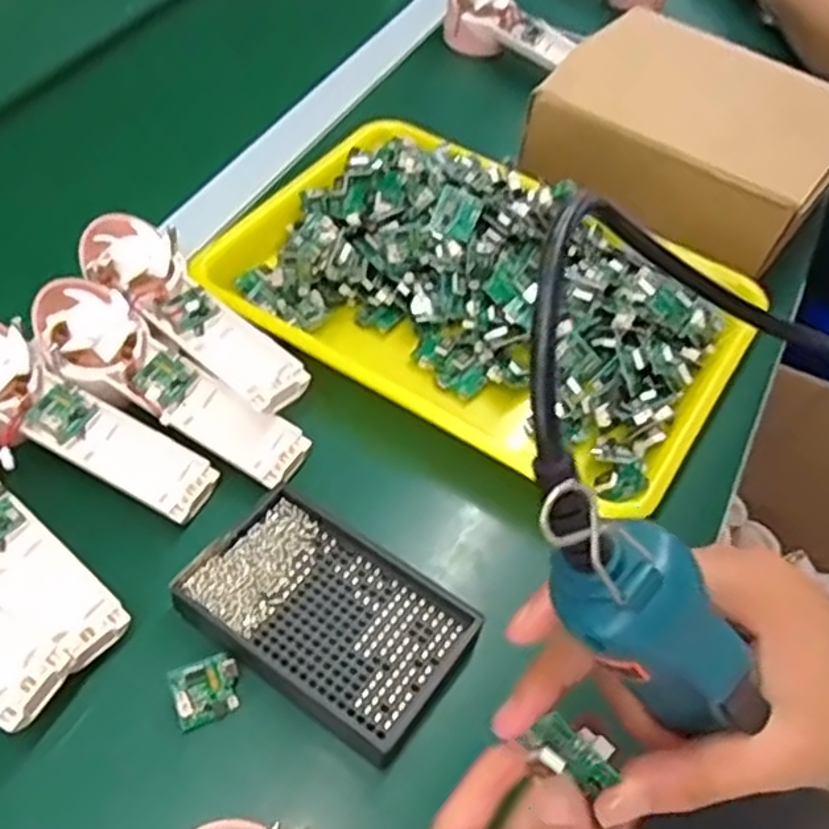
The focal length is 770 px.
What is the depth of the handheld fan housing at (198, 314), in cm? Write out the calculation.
Edges: (88, 224), (304, 392)
Physical size ≈ 17.0 cm
Apparent size = √((304 - 88)² + (392 - 224)²) = 274 px
Distance from the camera = focal length × physical size / apparent size = 770 × 17.0 / 274 = 47.8 cm
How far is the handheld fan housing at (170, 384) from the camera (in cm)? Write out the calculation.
Edges: (34, 299), (307, 456)
Physical size ≈ 18.7 cm
Apparent size = √((307 - 34)² + (456 - 299)²) = 315 px
Distance from the camera = focal length × physical size / apparent size = 770 × 18.7 / 315 = 45.7 cm
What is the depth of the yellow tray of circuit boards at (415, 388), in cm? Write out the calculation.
Edges: (233, 224), (698, 437)
Physical size ≈ 34.5 cm
Apparent size = √((698 - 233)² + (437 - 224)²) = 511 px
Distance from the camera = focal length × physical size / apparent size = 770 × 34.5 / 511 = 52.0 cm
